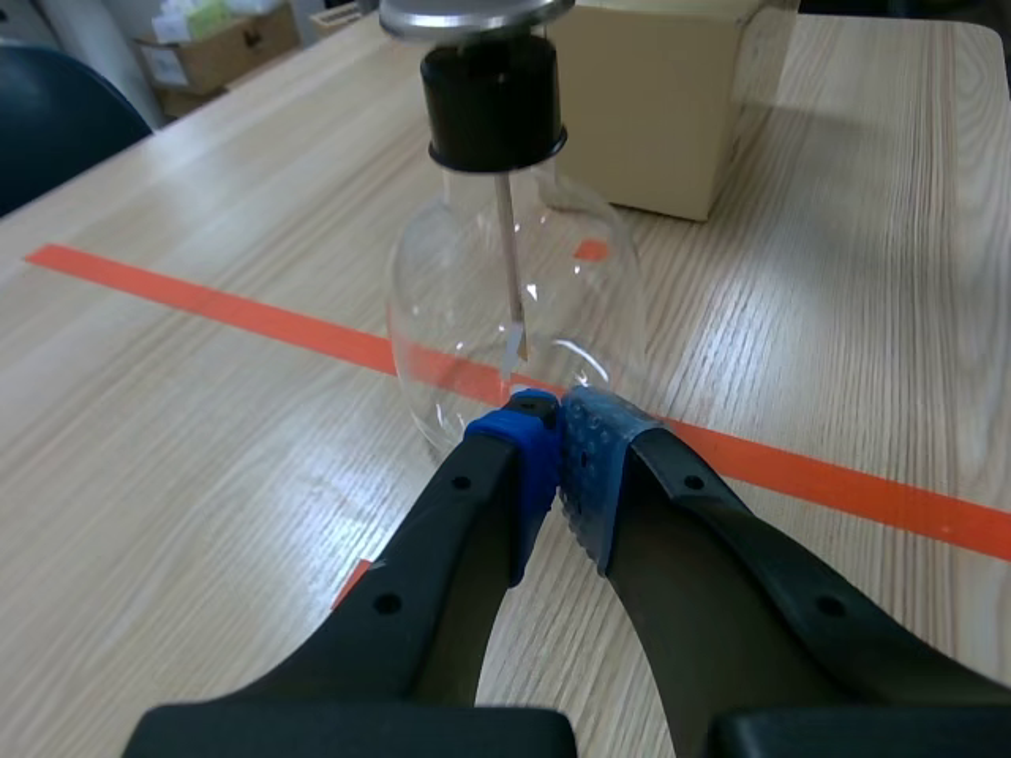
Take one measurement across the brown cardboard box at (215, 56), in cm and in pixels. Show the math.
Real span ≈ 49.5 cm
Edges: (148, 73), (298, 36)
Span in the image = √((298 - 148)² + (73 - 36)²) = 154 px
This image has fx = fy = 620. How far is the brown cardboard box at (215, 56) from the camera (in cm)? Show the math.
Distance = focal length × real span / span in the image = 620 × 49.5 / 154 = 199.3 cm
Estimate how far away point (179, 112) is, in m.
1.995
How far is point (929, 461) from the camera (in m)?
0.228
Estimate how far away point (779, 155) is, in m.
0.392
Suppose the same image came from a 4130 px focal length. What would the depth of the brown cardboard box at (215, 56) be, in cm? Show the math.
Distance = focal length × real span / span in the image = 4130 × 49.5 / 154 = 1327.5 cm
